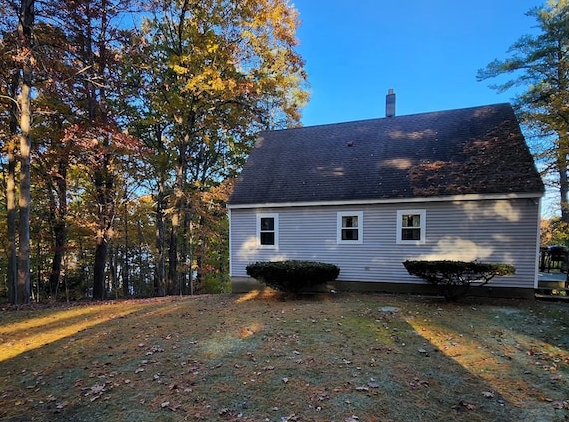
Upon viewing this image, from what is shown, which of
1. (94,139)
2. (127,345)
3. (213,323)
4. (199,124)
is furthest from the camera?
(199,124)

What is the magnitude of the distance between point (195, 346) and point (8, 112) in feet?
41.8

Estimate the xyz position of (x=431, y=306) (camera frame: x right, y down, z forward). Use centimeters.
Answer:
(372, 241, 818)

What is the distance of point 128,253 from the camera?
22.0m

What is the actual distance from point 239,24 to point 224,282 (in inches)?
594

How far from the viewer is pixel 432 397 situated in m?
3.67

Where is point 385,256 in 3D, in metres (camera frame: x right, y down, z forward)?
(3.19, 1.43, 10.22)

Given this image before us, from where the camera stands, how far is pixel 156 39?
14.7 metres

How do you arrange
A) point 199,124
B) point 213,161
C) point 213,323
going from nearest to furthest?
point 213,323, point 199,124, point 213,161

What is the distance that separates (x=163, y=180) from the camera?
16101mm

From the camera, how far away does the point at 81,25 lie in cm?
1089

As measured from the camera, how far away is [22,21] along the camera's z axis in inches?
379

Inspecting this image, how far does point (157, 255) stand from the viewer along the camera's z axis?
20.4 metres

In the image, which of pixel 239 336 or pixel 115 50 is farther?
pixel 115 50

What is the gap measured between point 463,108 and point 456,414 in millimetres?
12514

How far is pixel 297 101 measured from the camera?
2128cm

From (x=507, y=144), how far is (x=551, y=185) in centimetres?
775

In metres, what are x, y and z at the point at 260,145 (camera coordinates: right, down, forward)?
(-1.06, -2.97, 14.85)

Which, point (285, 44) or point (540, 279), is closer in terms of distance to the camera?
point (540, 279)

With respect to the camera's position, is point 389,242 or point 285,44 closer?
point 389,242

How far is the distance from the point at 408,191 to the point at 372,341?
5722mm

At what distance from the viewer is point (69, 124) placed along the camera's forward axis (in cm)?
1289

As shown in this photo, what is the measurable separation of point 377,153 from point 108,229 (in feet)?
38.3
